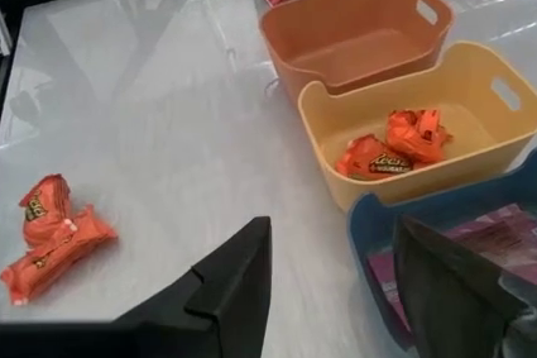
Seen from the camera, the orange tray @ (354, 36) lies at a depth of 42cm.
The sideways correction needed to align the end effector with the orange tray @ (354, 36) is 4cm to the right.
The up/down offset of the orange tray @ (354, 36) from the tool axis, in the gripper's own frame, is 3cm up.
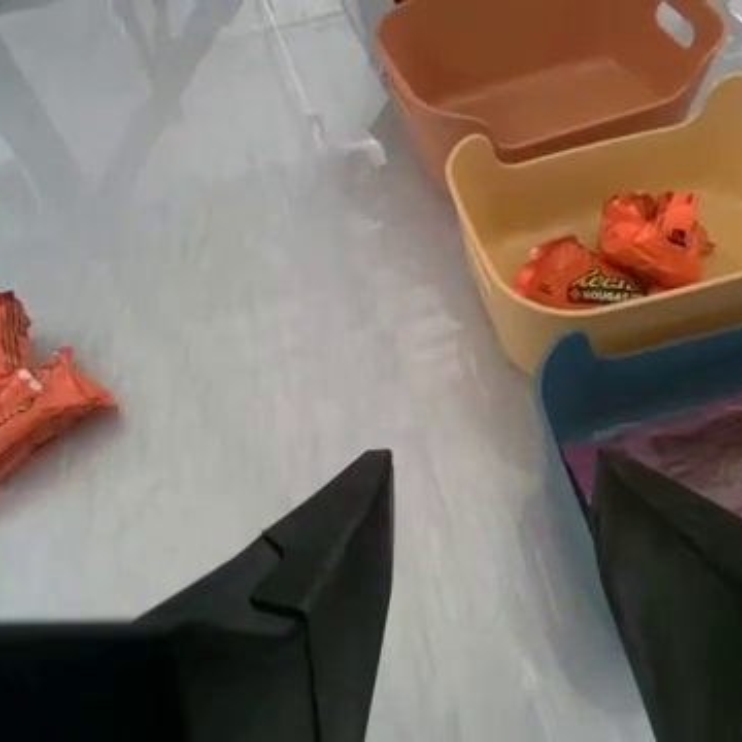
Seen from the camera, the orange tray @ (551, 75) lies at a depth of 38cm.
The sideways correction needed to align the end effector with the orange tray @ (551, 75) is 5cm to the right.
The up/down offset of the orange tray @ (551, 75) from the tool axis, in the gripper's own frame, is 8cm up.
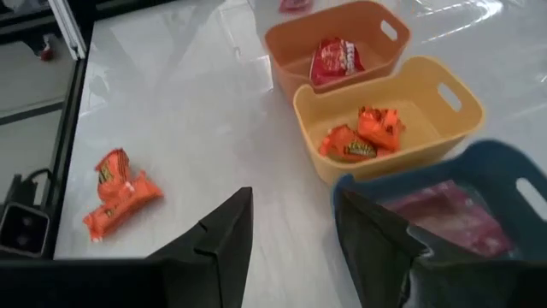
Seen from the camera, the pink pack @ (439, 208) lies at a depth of 24cm.
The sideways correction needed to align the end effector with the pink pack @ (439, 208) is 13cm to the right.
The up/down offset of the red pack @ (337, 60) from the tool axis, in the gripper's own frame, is 4cm up.
